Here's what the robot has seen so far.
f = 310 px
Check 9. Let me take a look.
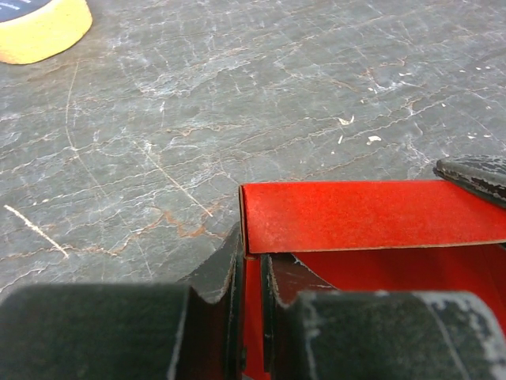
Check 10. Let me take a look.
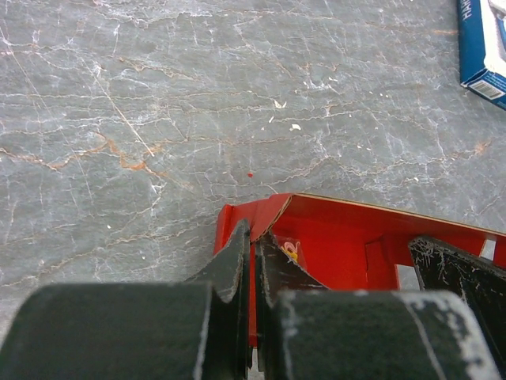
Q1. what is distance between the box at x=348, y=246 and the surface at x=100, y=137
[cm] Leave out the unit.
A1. 19.7

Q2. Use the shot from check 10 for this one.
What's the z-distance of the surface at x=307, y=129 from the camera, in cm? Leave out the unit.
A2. 27.4

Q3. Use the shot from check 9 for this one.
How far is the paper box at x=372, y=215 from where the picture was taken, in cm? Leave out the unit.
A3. 10.1

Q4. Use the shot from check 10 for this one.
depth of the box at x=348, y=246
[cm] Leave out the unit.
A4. 23.9

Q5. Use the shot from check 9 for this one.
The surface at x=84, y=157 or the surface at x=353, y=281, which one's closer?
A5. surface at x=353, y=281

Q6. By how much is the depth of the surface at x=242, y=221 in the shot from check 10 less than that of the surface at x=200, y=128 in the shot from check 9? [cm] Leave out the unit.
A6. 8.0

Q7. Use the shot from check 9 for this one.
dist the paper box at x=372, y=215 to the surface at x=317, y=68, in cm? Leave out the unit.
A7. 19.4

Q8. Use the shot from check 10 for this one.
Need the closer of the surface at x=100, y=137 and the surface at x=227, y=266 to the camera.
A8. surface at x=227, y=266

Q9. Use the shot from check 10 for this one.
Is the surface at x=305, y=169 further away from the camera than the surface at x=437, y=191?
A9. No

